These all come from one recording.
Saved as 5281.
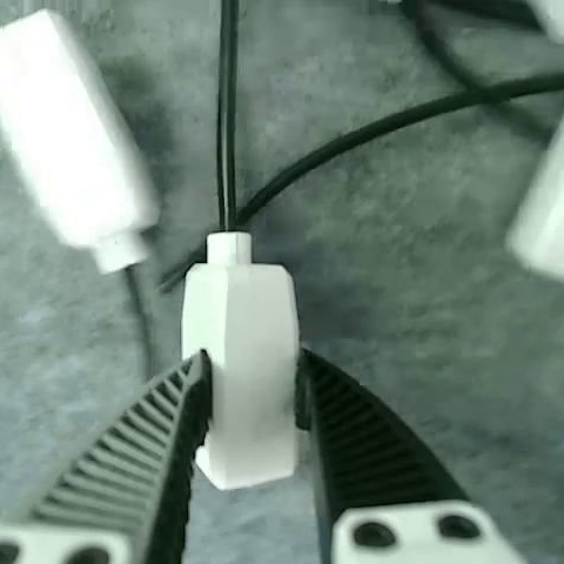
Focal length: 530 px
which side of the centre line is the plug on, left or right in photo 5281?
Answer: left
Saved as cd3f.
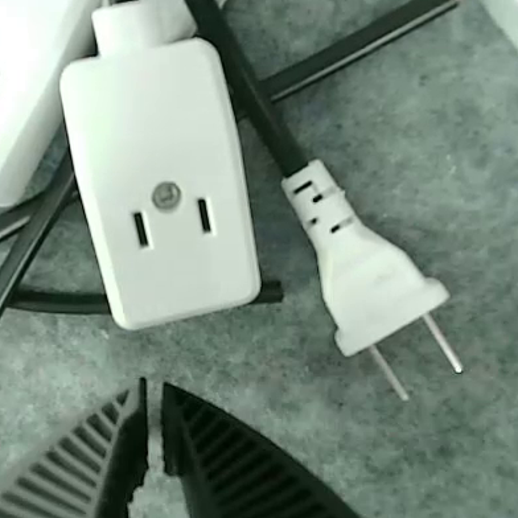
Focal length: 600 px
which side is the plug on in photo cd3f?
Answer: right
